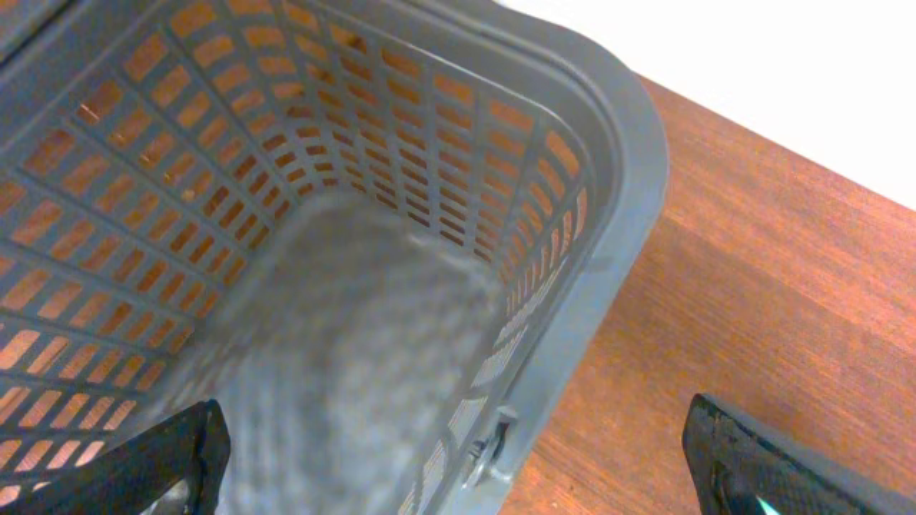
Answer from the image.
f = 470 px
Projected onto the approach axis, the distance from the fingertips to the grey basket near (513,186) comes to 22.9 cm.
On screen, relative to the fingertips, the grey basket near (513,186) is higher.
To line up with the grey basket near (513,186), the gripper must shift right.
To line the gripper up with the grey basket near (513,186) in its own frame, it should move 3.5 cm right and 2.1 cm down.
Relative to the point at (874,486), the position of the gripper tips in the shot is higher.
